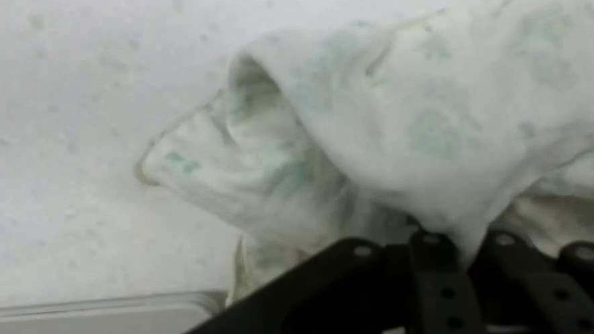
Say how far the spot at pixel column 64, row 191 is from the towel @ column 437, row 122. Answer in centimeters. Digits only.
14.0

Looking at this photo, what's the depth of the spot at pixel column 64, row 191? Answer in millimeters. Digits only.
195

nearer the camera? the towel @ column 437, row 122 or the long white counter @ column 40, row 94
towel

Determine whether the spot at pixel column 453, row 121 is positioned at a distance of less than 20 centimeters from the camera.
Yes.

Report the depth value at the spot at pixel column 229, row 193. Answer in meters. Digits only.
0.157

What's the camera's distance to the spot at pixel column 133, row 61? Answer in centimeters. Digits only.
17.0

